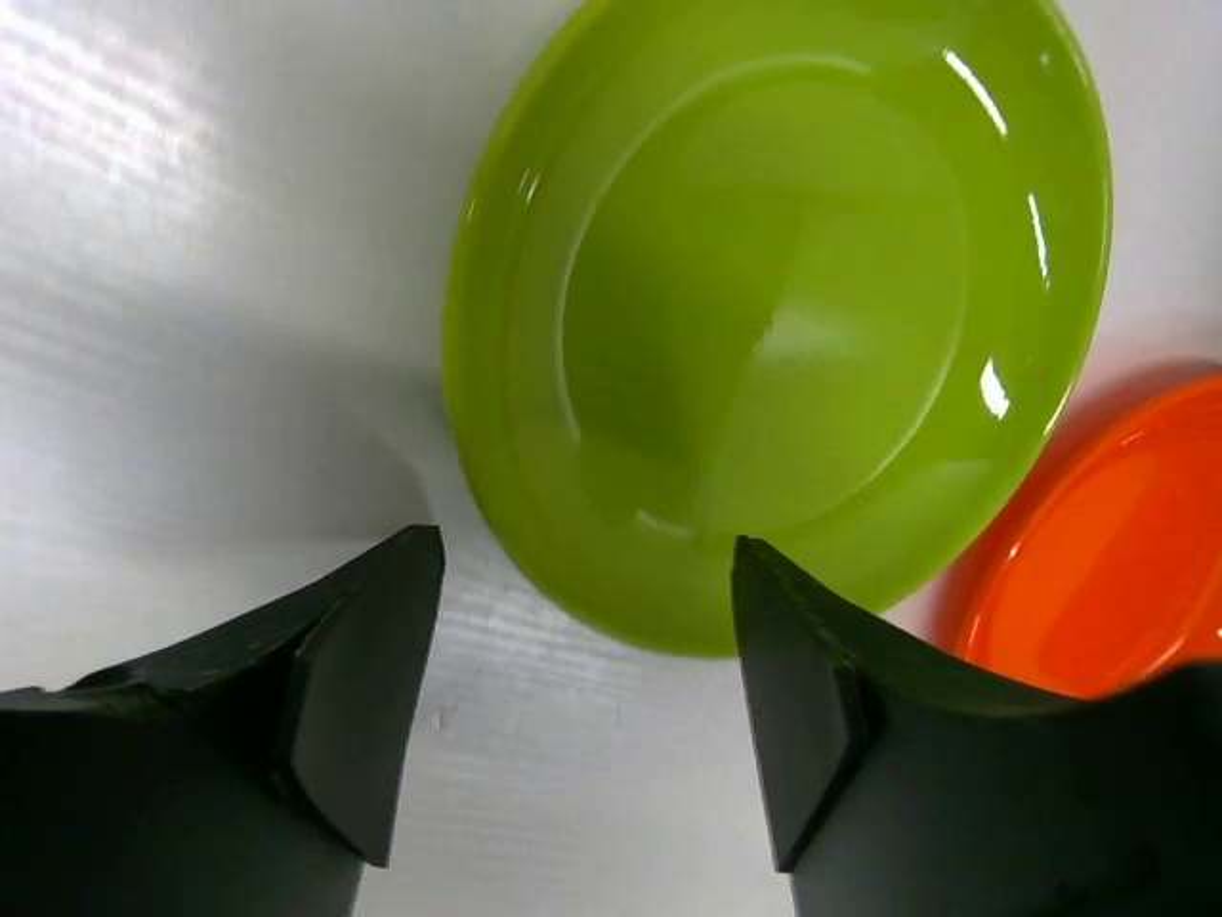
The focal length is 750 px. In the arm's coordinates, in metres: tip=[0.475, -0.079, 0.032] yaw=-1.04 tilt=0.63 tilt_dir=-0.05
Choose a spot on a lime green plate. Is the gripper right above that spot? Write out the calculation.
Lime green plate: pixel (785, 306)
Spot straight below the gripper: (567, 532)
Error right in the image ≈ 0.051 m
Error up in the image ≈ 0.044 m
Image right, in the arm's axes = (cos(yaw), sin(yaw)) = (cos(-1.04), sin(-1.04)) = (0.506, -0.862)
Image up, in the arm's axes = (-sin(yaw), cos(yaw)) = (0.862, 0.506)
Move = error right × image right + error up × image up = 0.051 × (0.506, -0.862) + 0.044 × (0.862, 0.506) = (0.064, -0.022) m
Target = tip + move = (0.475, -0.079) + (0.064, -0.022) = (0.539, -0.101) m
Distance to move = √(0.064² + (-0.022)²) = 0.068 m
Lined up (within 0.02 m)? 0.068 ≥ 0.02, so no
